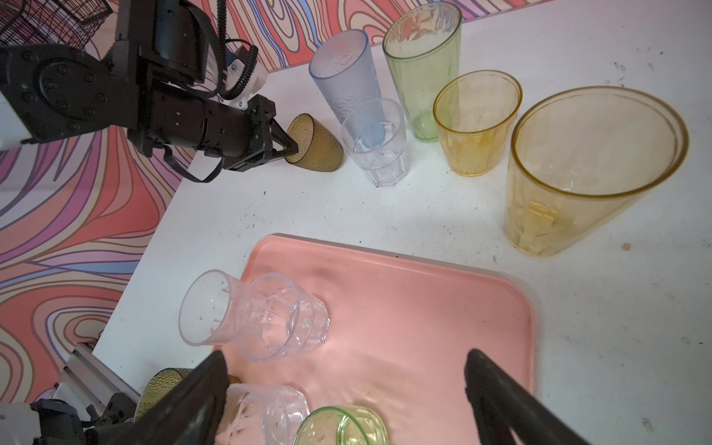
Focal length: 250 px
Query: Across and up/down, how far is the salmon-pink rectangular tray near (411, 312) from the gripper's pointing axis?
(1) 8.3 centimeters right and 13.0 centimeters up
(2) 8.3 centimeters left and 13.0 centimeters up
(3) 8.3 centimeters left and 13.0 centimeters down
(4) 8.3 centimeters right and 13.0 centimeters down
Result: 4
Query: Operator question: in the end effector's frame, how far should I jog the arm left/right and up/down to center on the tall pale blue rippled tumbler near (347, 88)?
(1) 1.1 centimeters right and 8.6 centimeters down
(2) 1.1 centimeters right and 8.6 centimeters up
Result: 2
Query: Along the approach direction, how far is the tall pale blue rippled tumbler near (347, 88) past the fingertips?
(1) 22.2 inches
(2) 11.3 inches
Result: 2
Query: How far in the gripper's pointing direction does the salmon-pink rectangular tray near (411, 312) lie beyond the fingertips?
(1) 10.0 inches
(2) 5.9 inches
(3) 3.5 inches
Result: 2
